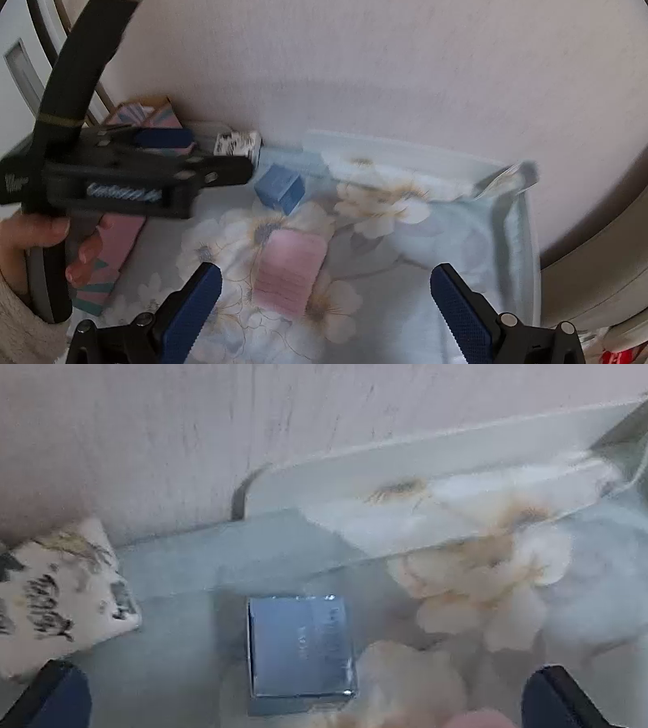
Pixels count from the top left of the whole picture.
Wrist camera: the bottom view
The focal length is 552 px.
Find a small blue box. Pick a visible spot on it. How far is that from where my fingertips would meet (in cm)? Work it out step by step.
Where the fingertips would meet: at (303, 673), depth ≈ 13.1 cm
Small blue box: at (300, 654), depth ≈ 19.2 cm
Ahead = object depth - fingertip depth = 19.2 - 13.1 = 6.1 cm
Right of the fingertips ≈ -0.1 cm
Down from the fingertips ≈ 0.9 cm
Straight-line distance = √(ahead² + right² + down²) = √(6.1² + (-0.1)² + 0.9²) = 6.2 cm
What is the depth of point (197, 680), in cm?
21.1
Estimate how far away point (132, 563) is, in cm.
22.3
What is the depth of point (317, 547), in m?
0.241
